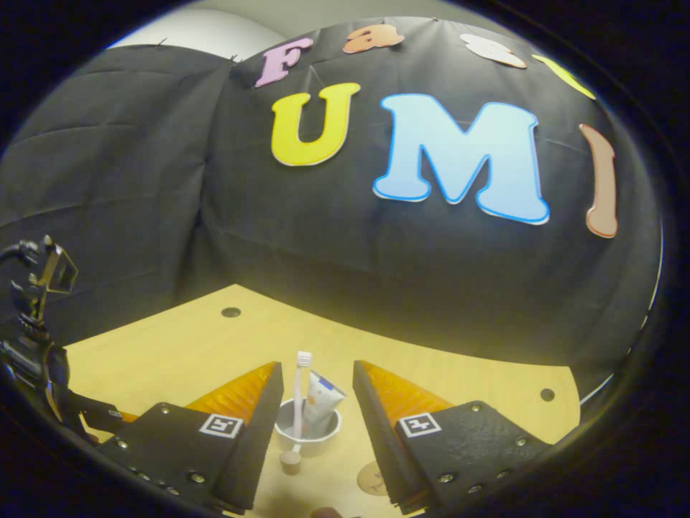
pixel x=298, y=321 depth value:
56.8cm
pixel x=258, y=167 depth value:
65.5cm
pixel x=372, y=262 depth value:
52.0cm
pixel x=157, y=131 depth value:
55.8cm
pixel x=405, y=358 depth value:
45.8cm
